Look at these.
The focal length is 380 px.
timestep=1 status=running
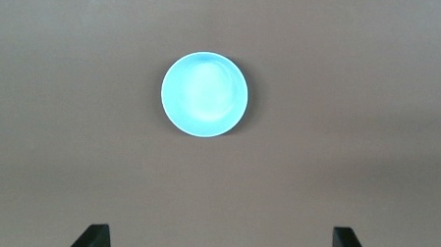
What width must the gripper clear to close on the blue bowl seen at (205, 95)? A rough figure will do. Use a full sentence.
A grasp on the blue bowl seen at (205, 95) requires a jaw opening of about 12 cm.

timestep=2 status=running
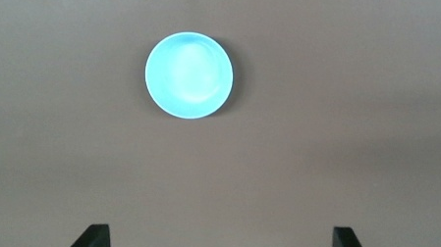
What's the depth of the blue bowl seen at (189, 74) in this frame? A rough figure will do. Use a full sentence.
From the look of it, the blue bowl seen at (189, 74) is 56 cm from the camera.

